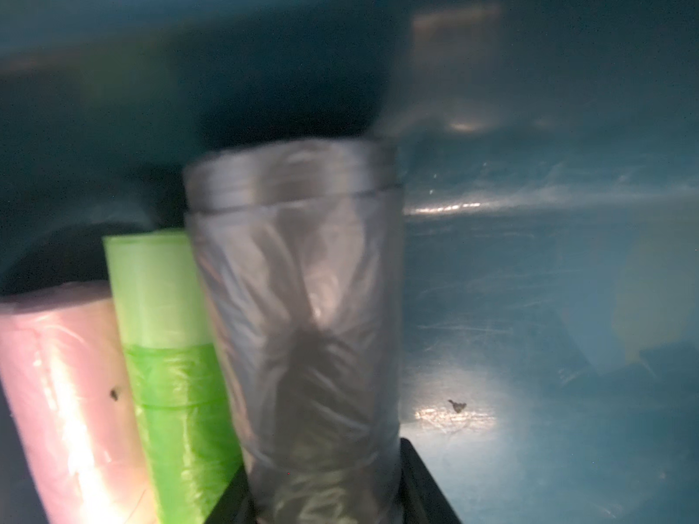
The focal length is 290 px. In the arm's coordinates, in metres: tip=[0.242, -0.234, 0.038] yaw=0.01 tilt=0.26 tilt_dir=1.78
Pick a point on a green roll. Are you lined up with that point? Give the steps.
Green roll: at (190, 442)
Spot straight below the gripper: (329, 401)
Gap right in the picture ≈ -0.037 m
Gap up in the picture ≈ 0.010 m, ignoring height (the point only appears below the landing spot because of the viewpoint)
Picture right, in the arm's axes = (cos(yaw), sin(yaw)) = (cos(0.01), sin(0.01)) = (1.000, 0.010)
Picture up, in the arm's axes = (-sin(yaw), cos(yaw)) = (-0.010, 1.000)
Move = gap right × picture right + gap up × picture up = -0.037 × (1.000, 0.010) + 0.010 × (-0.010, 1.000) = (-0.037, 0.010) m
Target = tip + move = (0.242, -0.234) + (-0.037, 0.010) = (0.205, -0.224) m
Length of the move = √((-0.037)² + 0.010²) = 0.038 m
Lined up (within 0.02 m)? 0.038 ≥ 0.02, so no
